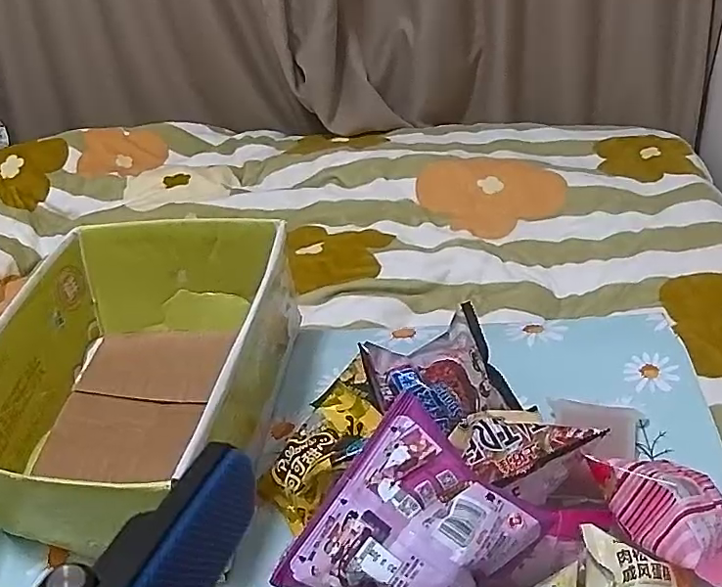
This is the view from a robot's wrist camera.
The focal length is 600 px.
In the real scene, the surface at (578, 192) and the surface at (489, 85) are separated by 449 millimeters, point to point.
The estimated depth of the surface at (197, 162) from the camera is 1402 millimeters.
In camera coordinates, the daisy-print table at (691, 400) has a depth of 473 millimeters.
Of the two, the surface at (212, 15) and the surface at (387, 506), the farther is the surface at (212, 15).
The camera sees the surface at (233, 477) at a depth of 119 millimeters.
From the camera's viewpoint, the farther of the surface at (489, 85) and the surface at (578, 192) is the surface at (489, 85).
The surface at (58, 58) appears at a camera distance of 1403 millimeters.
